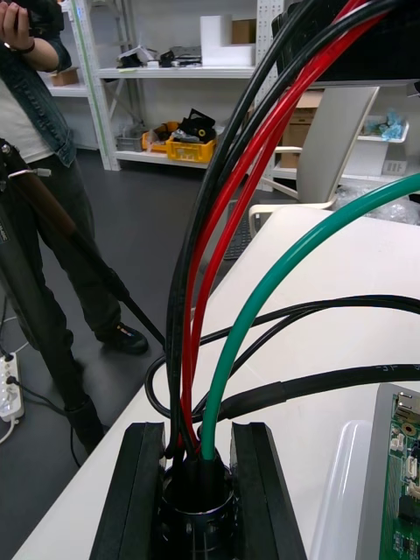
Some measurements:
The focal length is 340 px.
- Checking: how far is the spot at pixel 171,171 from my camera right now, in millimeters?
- 3094 mm
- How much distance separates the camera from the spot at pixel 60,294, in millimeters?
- 1703 mm
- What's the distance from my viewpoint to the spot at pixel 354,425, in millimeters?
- 313 mm
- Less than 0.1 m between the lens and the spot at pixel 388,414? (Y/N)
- N
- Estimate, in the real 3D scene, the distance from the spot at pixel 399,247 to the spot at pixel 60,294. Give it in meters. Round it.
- 1.51 m
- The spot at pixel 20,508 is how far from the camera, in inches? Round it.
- 37 in
